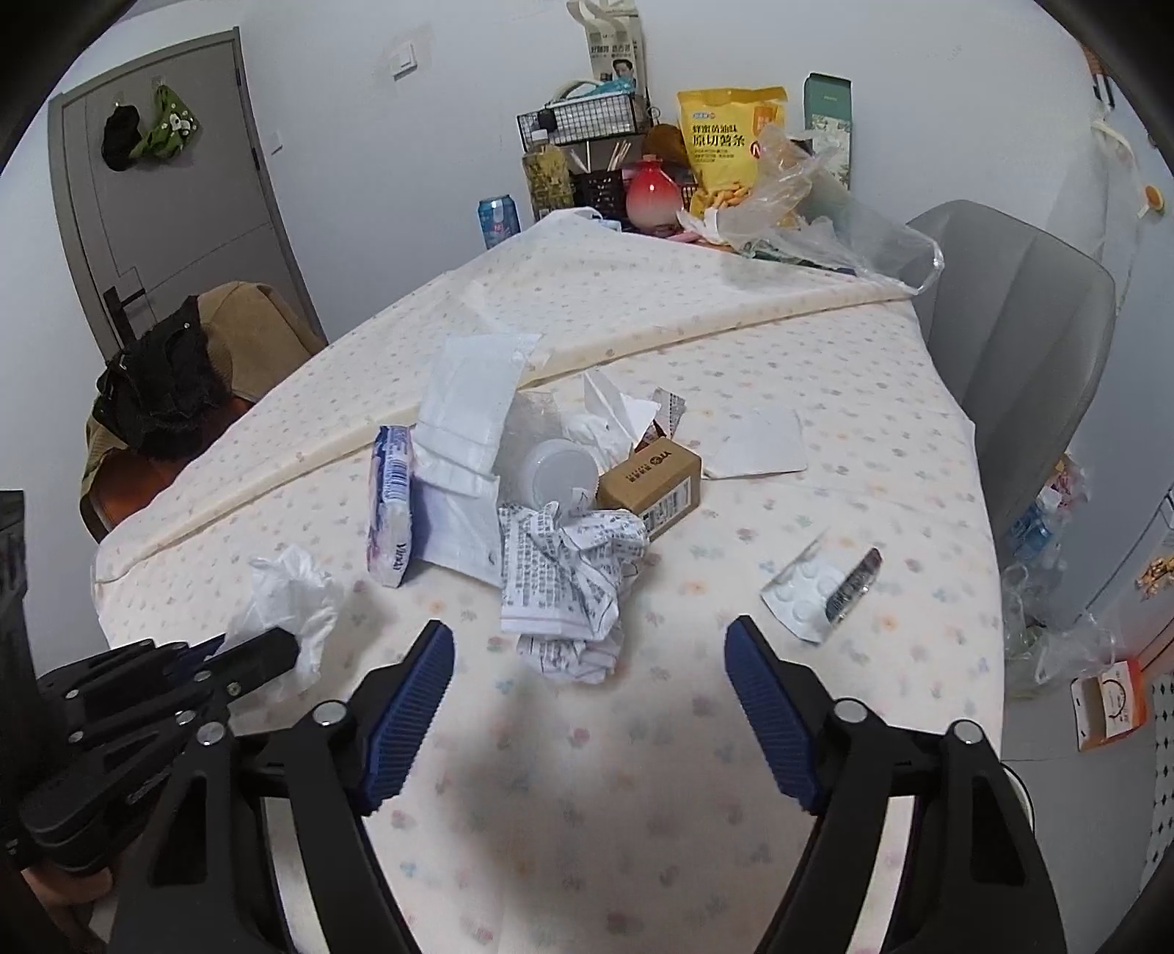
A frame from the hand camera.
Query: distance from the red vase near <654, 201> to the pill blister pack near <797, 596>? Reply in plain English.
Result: The 3D distance between the red vase near <654, 201> and the pill blister pack near <797, 596> comes to 731 mm.
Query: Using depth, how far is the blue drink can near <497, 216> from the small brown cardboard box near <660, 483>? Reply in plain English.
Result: The distance from the blue drink can near <497, 216> to the small brown cardboard box near <660, 483> is 669 mm.
